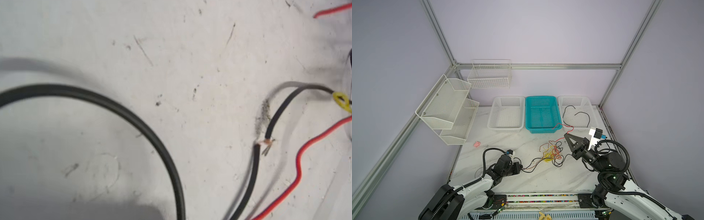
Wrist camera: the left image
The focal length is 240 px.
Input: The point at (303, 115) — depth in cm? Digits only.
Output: 17.3
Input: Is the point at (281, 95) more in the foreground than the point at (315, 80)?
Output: Yep
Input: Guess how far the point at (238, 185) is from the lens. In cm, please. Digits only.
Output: 12.8
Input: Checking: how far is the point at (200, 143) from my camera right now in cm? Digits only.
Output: 11.2
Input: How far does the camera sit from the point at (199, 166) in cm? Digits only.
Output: 11.1
